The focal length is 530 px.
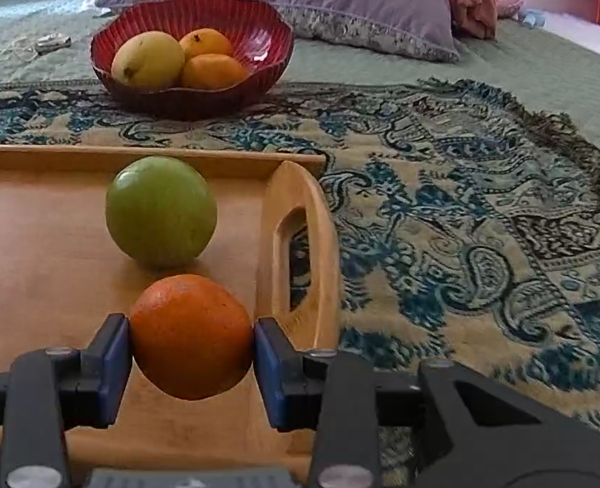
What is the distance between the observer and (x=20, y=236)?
11.29 inches

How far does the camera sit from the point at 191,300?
0.405 feet

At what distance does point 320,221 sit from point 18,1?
1534 mm

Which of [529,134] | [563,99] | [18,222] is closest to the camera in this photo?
[18,222]

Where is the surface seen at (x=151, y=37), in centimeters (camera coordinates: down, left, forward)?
(-20.1, 14.0, 47.8)

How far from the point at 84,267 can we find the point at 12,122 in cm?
26.5

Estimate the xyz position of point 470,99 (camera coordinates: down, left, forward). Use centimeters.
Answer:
(-16.1, -20.2, 58.2)

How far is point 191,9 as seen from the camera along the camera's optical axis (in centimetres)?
58.6

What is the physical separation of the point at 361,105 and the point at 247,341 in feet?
1.439

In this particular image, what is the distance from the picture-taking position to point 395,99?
22.13 inches

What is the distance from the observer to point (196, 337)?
120 millimetres

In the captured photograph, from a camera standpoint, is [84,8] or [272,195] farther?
[84,8]

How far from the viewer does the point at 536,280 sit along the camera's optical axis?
11.61 inches

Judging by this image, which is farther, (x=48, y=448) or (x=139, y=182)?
(x=139, y=182)

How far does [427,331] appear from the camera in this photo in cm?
25.4

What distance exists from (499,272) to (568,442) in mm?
246

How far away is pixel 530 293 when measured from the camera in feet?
0.927
